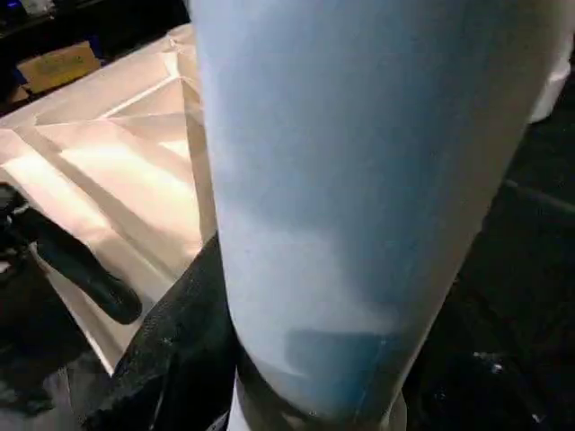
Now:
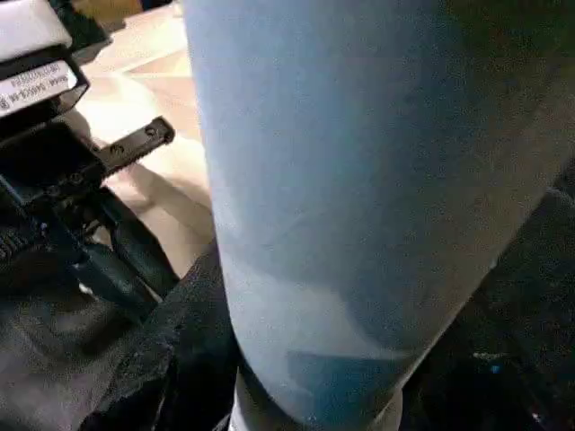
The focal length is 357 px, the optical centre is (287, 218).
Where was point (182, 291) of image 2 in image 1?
on the gripper
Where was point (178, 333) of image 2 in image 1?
on the gripper
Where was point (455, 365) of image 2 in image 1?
on the gripper
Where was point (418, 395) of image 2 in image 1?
on the gripper
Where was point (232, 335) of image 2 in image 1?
on the gripper
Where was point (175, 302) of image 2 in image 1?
on the gripper
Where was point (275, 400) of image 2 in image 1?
on the gripper
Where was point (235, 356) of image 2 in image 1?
on the gripper
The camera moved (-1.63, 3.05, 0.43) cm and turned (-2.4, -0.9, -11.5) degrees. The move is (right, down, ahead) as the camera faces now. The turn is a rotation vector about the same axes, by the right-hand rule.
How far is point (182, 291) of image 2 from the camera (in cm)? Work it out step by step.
In image 1: it moves with the camera, so can't triangulate
Estimated depth ~ 7.5 cm
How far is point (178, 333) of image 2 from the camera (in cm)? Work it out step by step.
In image 1: it moves with the camera, so can't triangulate
Estimated depth ~ 6.6 cm
